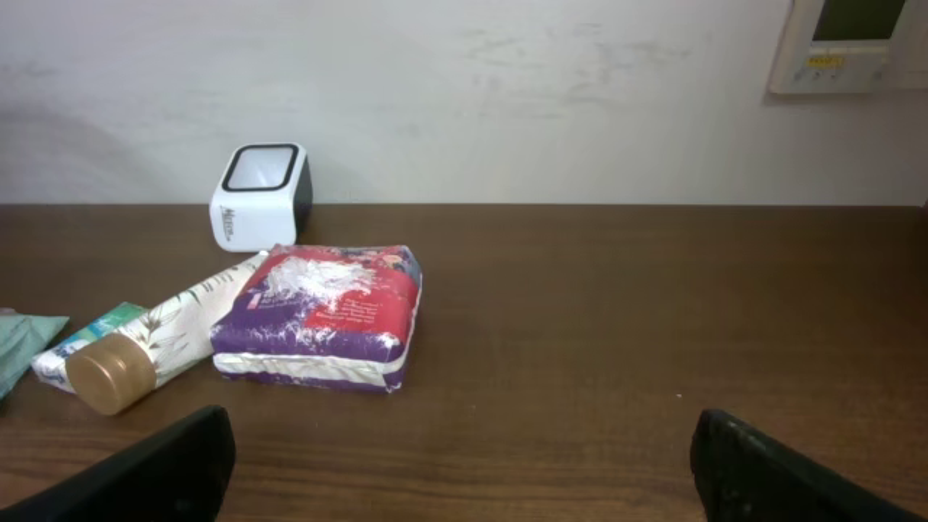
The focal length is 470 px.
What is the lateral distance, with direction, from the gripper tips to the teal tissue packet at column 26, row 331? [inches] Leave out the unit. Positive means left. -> 13.8
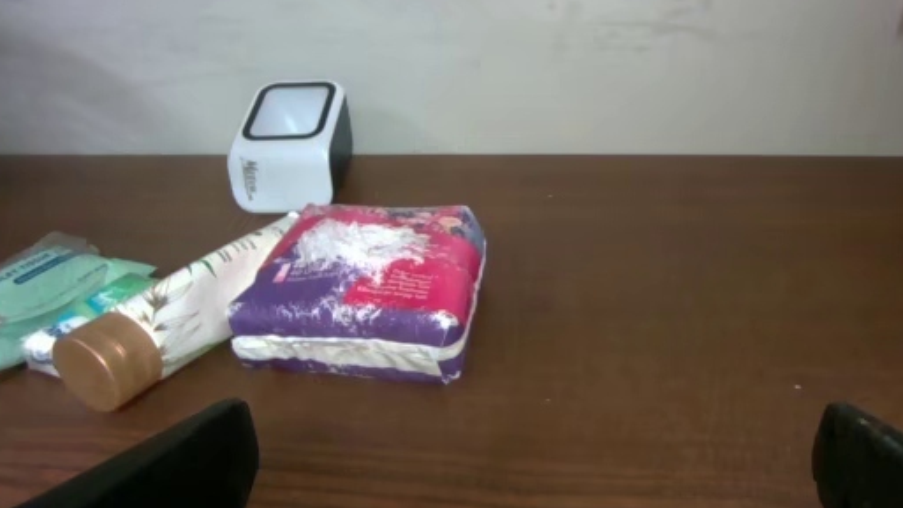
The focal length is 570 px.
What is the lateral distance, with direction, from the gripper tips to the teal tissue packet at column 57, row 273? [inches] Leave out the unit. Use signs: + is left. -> 11.8
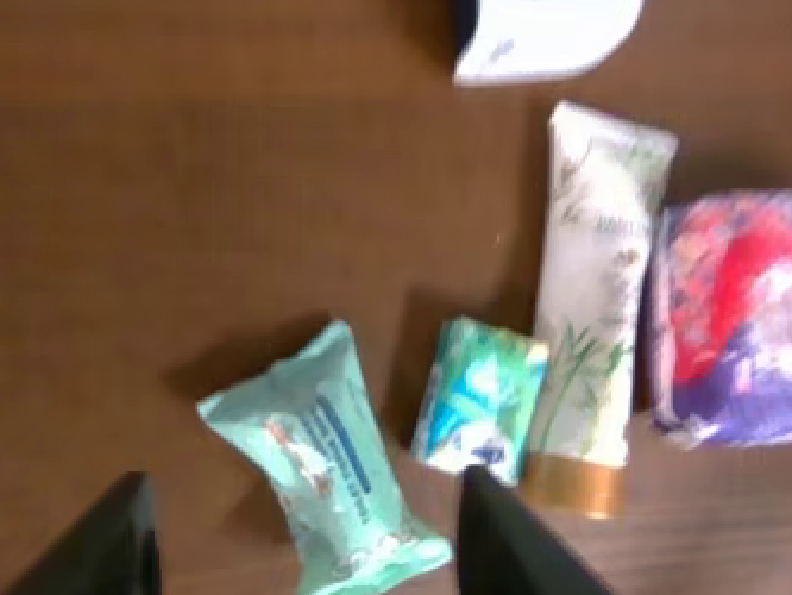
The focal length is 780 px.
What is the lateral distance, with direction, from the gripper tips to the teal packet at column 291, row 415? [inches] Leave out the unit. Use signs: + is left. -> 0.4
